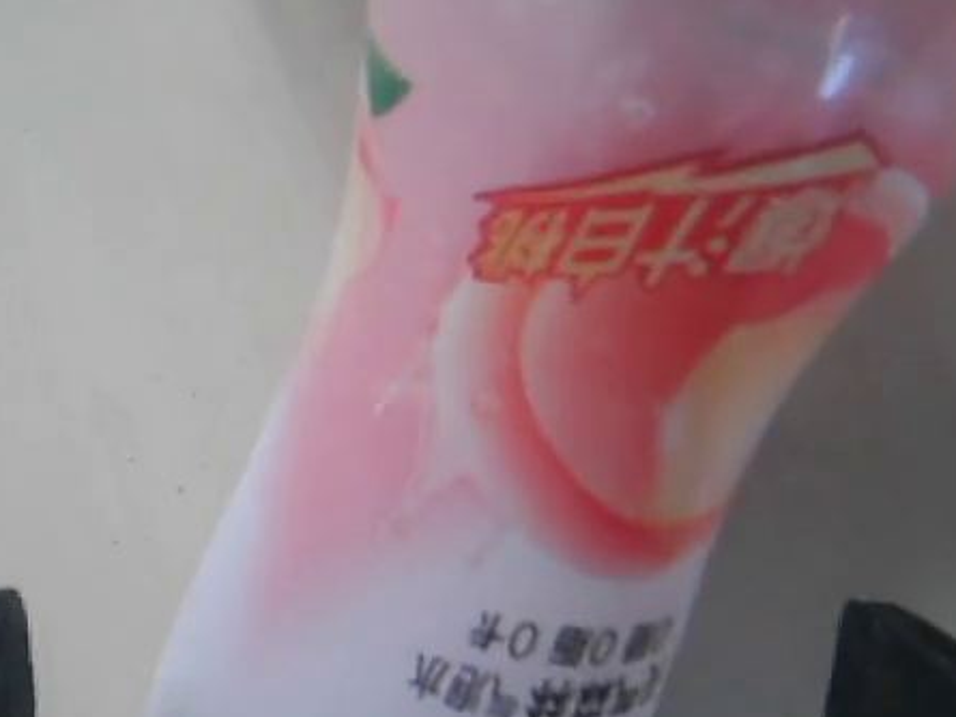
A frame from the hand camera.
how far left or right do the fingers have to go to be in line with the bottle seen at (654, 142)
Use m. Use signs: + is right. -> 0.017
